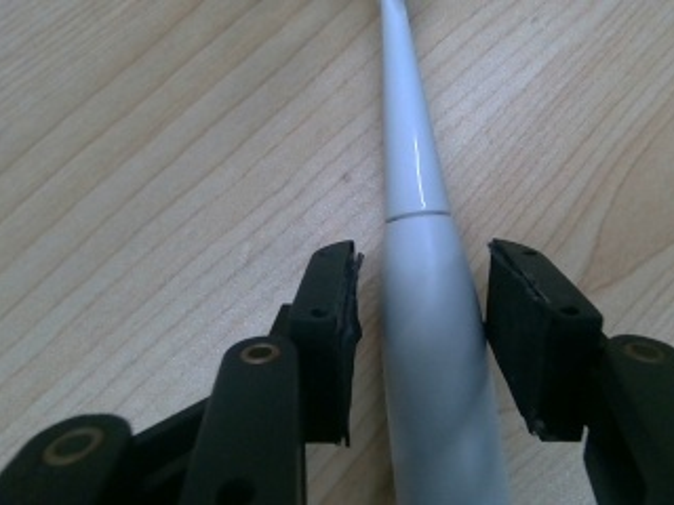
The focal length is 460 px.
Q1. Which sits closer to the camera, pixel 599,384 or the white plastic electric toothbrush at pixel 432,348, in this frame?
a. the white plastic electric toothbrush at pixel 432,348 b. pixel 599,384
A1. b

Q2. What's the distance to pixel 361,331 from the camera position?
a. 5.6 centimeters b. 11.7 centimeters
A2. b

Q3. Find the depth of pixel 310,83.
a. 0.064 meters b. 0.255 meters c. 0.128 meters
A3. c

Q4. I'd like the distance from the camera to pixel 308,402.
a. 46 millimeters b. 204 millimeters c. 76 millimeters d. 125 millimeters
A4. c

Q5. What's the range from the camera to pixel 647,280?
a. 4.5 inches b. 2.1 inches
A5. a

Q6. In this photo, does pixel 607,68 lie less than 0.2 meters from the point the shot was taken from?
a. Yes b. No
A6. a

